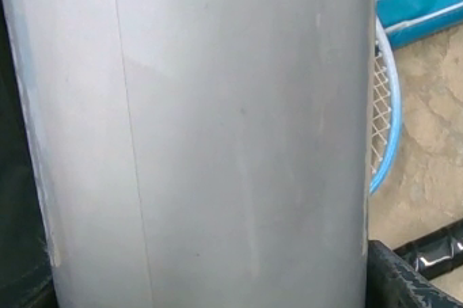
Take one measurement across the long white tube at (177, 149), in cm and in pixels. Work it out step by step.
Actual size ≈ 5.2 cm
Opposite edges: (31, 149), (367, 149)
Size in pixels = 367 − 31 = 336 px
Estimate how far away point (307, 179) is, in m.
0.084
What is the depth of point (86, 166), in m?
0.081
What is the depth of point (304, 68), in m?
0.078
